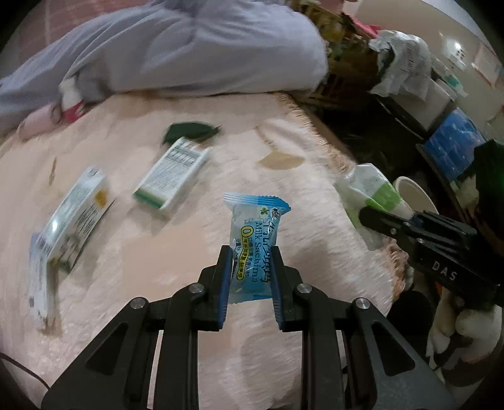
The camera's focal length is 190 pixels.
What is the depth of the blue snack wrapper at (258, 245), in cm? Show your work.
Real size ~ 6.9 cm
Opposite edges: (256, 195), (261, 299)
Size in the image = sqrt((261 - 256)**2 + (299 - 195)**2) = 104 px
Depth = focal length * real size / size in the image = 190 * 6.9 / 104 = 12.6 cm
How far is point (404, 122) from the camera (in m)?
0.792
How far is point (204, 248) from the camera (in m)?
0.195
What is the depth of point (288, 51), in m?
0.257
